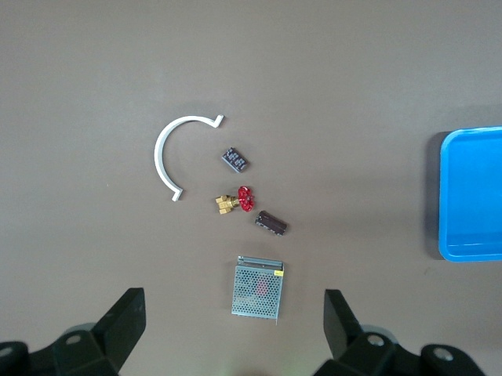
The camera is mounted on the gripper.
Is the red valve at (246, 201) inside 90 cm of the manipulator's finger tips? yes
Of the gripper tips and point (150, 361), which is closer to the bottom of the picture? point (150, 361)
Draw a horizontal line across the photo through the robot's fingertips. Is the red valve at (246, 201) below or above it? above
